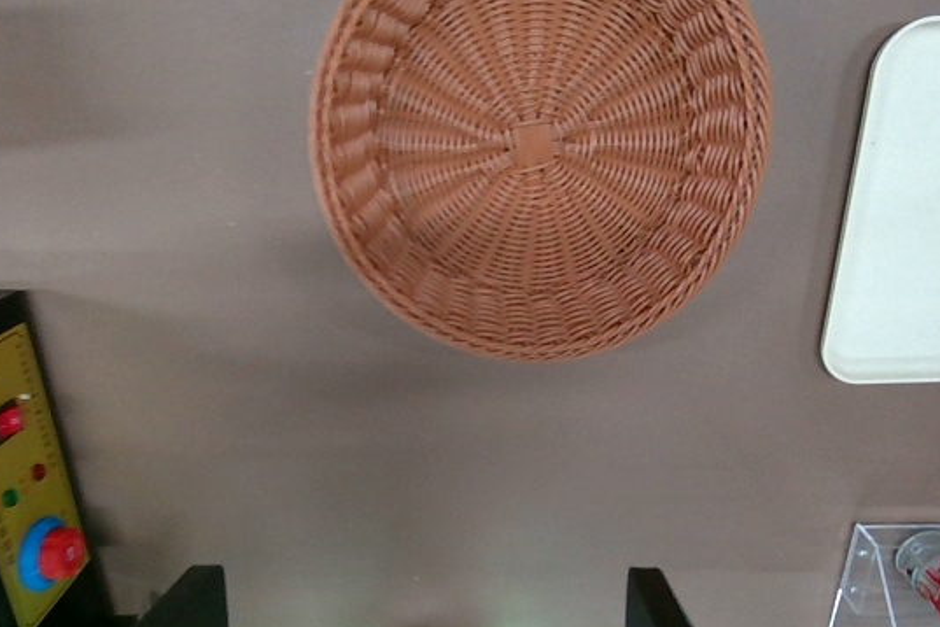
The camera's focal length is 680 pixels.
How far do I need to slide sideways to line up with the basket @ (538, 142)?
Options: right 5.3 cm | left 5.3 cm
right 5.3 cm
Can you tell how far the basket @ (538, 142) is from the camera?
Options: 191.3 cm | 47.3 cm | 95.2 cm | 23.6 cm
47.3 cm
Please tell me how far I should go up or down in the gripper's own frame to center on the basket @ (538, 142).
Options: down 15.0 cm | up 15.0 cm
up 15.0 cm
